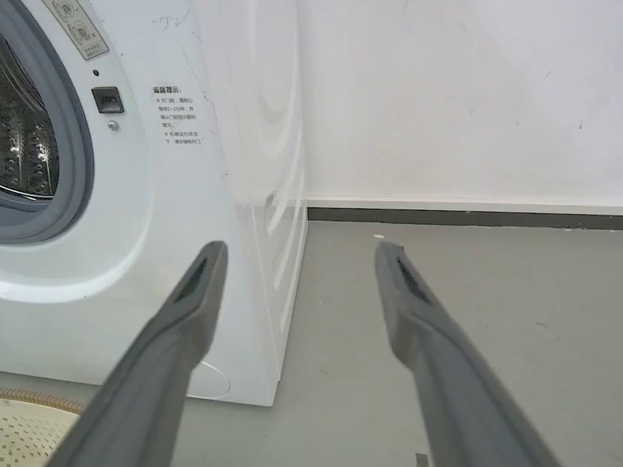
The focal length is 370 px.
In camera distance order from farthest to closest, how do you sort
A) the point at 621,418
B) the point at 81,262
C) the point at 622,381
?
the point at 622,381, the point at 621,418, the point at 81,262

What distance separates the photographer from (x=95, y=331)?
48.4cm

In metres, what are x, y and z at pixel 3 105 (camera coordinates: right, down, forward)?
(-0.464, -0.193, 0.526)

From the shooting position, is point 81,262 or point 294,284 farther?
point 294,284

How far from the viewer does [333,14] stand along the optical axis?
2.260ft

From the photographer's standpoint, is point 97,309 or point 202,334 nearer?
point 202,334

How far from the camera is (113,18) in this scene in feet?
0.81

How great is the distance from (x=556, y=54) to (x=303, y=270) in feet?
2.09

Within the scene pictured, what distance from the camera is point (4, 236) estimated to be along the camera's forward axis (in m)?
0.42

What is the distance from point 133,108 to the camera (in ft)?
1.00

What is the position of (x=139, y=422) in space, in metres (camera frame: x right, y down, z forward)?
(-0.029, 0.032, 0.060)

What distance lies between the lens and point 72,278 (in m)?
0.45

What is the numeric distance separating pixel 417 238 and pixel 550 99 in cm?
38.2

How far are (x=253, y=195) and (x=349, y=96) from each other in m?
0.47

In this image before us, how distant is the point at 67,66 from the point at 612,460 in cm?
78.6

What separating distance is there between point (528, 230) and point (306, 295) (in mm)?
552

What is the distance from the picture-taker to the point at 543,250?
84.4 cm

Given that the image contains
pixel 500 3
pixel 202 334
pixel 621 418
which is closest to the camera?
pixel 202 334

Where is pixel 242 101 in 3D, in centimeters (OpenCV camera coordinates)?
(-6.6, -12.5, 34.9)

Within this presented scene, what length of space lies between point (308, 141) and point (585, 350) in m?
0.65

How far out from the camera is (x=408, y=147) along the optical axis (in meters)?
0.82

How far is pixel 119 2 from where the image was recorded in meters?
0.24
